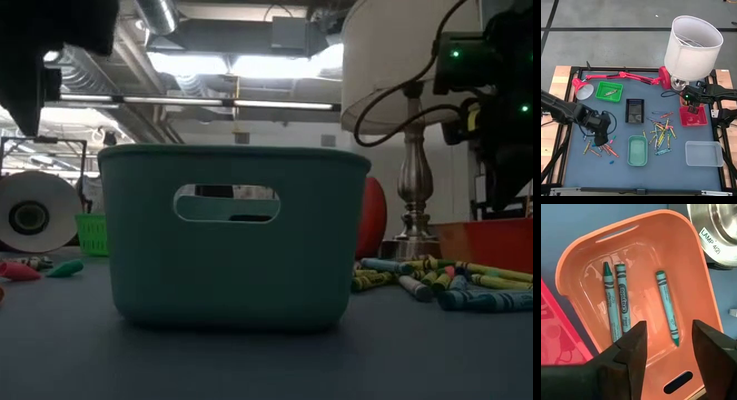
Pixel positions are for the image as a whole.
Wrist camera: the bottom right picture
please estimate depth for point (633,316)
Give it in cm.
Roughly 18.6 cm from the viewpoint.
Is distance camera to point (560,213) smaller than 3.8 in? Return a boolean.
False
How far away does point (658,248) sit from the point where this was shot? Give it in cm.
17.3 cm from the camera.
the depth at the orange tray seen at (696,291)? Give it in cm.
Its depth is about 16.0 cm.
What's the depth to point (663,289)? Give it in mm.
Around 185 mm.
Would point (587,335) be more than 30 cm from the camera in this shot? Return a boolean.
False
